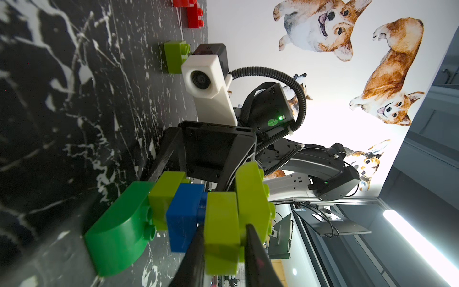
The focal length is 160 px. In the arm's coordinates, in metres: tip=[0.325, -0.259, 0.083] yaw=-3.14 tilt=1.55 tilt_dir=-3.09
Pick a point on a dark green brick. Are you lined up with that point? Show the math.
Dark green brick: at (116, 228)
Going straight down, the gripper lands at: (224, 231)
Gap right in the image ~ -0.005 m
Gap up in the image ~ 0.007 m
Image right, in the arm's axes = (cos(yaw), sin(yaw)) = (cos(-3.14), sin(-3.14)) = (-1.000, -0.002)
Image up, in the arm's axes = (-sin(yaw), cos(yaw)) = (0.002, -1.000)
Move = gap right * image right + gap up * image up = -0.005 * (-1.000, -0.002) + 0.007 * (0.002, -1.000) = (0.005, -0.007) m
New position = tip + move = (0.325, -0.259) + (0.005, -0.007) = (0.330, -0.266) m
Distance to move = sqrt(0.005**2 + (-0.007)**2) = 0.009 m
Lined up (within 0.02 m)? 0.009 < 0.02, so yes
